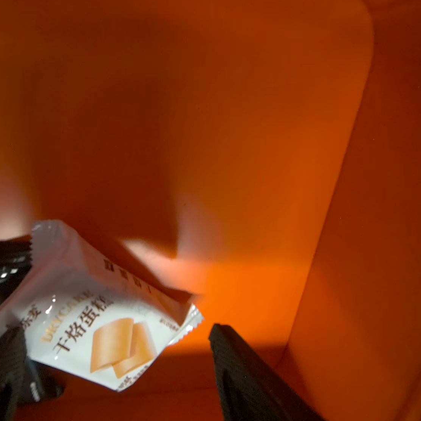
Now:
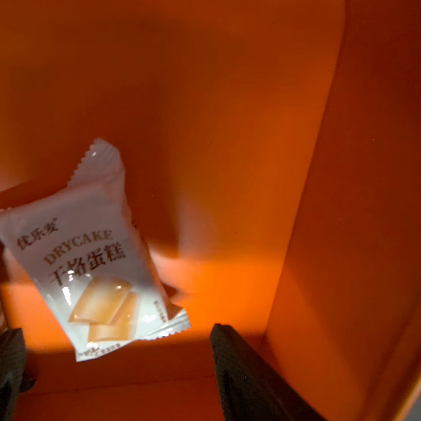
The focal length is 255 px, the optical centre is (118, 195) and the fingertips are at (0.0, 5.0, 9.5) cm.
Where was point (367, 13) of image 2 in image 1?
[398, 40]
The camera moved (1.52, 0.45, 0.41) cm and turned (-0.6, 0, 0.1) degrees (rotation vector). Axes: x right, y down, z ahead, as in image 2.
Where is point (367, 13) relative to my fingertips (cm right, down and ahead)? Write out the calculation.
Same point in image 1: (398, 40)
Lens distortion: small
Without the rotation = (398, 40) rotated by (0.6, 0, -0.1) degrees = (400, 36)
Disparity in x = 400 - 367 = 33 px
Pixels from centre = 400 - 118 = 282 px
Depth = (focal length · move right - pixels from centre · move ahead) / disparity = (255 · 1.52 - 282 · 0.41) / 33 = (387.6 - 115.62) / 33 = 271.98 / 33 = 8.2 cm
Right of the camera ≈ 8.1 cm
Down from the camera ≈ -5.5 cm
Offset = (right, down, depth) - fingertips = (8.1, -5.5, 8.2) - (0.0, 5.0, 9.5) = (8.1, -10.5, -1.3) cm
If I closed now, would that point be between the fingertips? no
